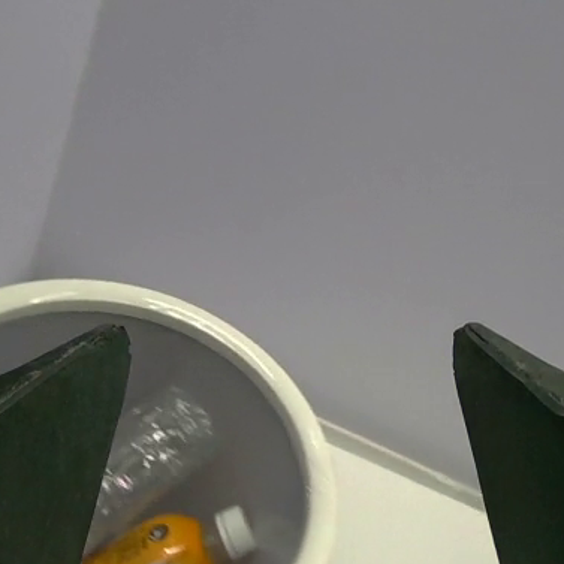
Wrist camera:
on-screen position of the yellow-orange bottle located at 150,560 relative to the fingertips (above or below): below
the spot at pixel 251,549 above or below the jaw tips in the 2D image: below
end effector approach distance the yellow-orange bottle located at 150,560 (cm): 0.5
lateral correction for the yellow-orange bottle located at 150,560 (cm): left 9.5
